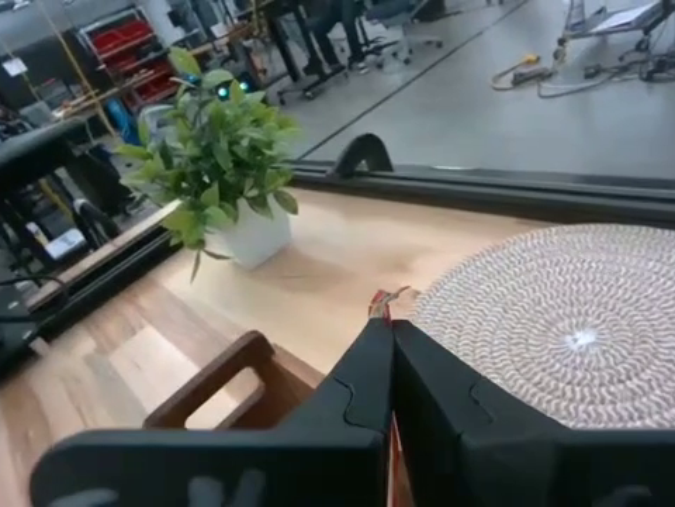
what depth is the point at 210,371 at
It's about 0.22 metres away.
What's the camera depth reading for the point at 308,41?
Depth: 4.39 metres.
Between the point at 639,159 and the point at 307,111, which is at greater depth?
The more distant is the point at 307,111.
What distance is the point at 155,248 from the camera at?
Around 0.52 metres.
